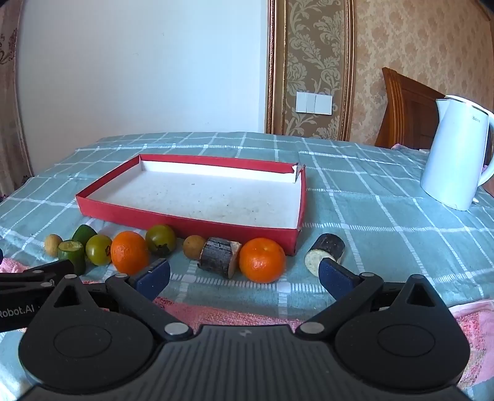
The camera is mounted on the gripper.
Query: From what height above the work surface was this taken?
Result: Around 17.2 centimeters.
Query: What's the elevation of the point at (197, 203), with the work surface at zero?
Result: Around 0.0 centimeters.
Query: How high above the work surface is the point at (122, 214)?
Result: Around 2.2 centimeters.
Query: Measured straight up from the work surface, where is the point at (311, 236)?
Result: Around 0.0 centimeters.
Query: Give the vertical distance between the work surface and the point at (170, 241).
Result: Around 1.8 centimeters.
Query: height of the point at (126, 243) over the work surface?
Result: Around 3.9 centimeters.
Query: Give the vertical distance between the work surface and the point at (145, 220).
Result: Around 2.0 centimeters.
